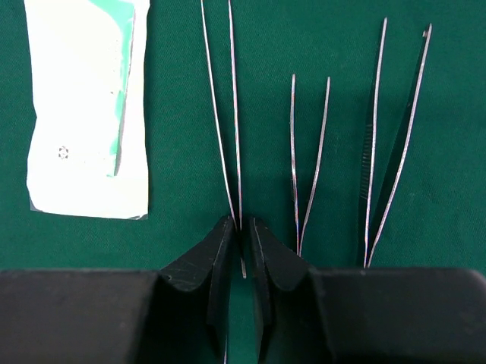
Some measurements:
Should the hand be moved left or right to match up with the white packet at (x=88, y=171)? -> left
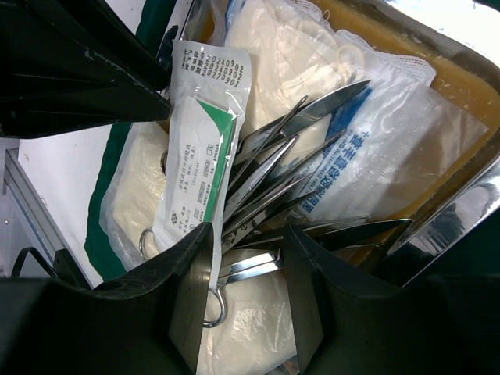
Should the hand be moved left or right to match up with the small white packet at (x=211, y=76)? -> left
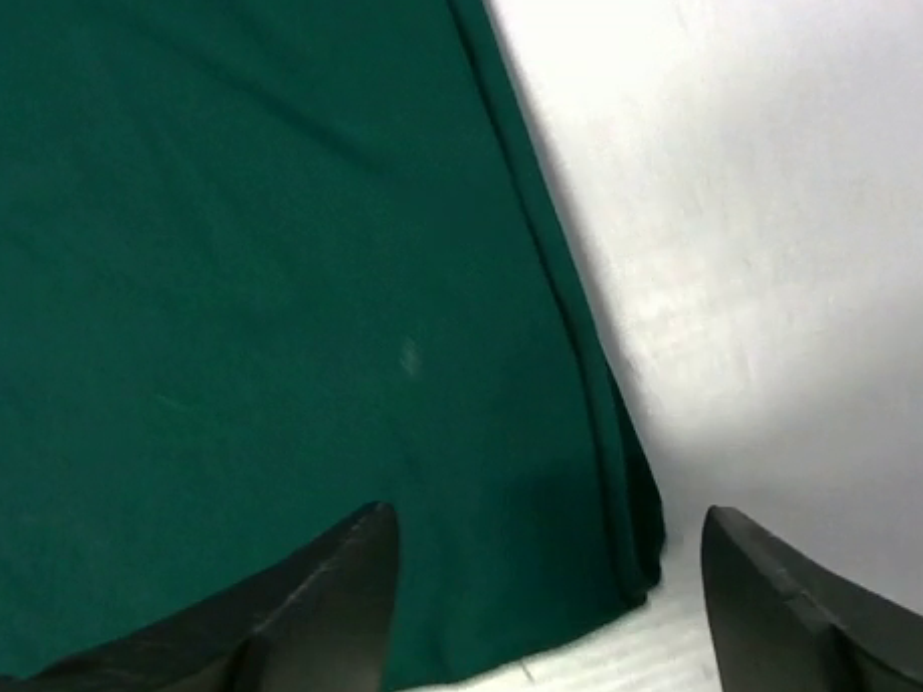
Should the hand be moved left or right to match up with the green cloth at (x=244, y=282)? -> left
